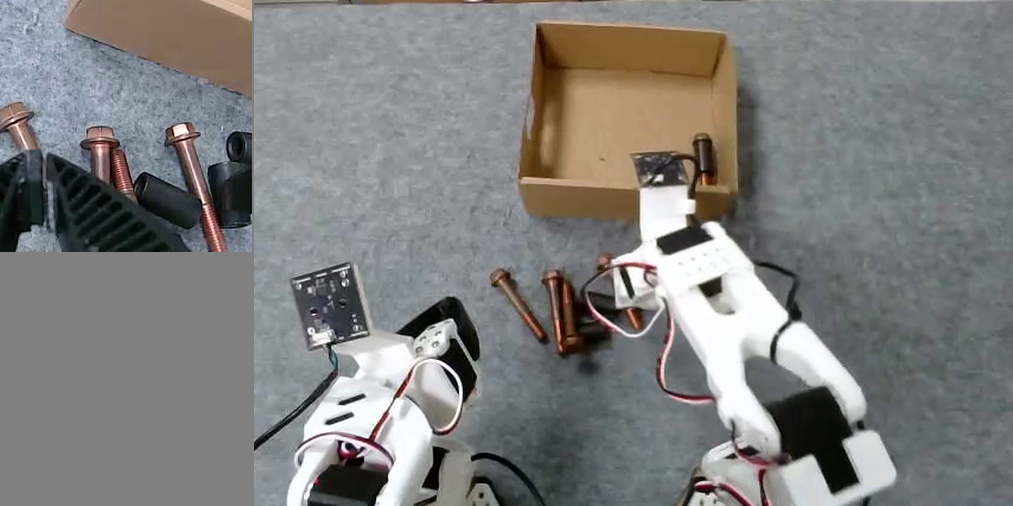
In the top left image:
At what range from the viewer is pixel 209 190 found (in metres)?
0.29

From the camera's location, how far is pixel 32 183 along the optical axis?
0.394 feet

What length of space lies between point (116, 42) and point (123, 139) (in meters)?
0.06

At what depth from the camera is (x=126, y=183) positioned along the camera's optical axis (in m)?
0.26

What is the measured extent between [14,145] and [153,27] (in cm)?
9.9

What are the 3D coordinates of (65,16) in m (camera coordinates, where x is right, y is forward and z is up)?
(-0.037, 0.300, 0.066)

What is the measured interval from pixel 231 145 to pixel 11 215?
0.21 m

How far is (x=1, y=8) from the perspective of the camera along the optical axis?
29.2 cm

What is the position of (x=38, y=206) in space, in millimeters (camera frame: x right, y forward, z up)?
(-21, 122, -19)

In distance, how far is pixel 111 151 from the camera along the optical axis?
26.9 cm

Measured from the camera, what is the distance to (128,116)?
29.7 centimetres

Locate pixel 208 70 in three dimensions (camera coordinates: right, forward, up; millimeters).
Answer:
(50, 313, 34)

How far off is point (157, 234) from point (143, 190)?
16.1 cm

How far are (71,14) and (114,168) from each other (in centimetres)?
9.2

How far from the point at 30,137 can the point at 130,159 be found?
6.3 cm

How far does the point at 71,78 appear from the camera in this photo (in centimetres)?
29.3

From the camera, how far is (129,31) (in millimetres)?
288

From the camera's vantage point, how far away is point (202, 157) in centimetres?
30.5

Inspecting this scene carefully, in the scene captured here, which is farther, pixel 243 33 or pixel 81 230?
pixel 243 33

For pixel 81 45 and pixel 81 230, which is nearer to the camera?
pixel 81 230
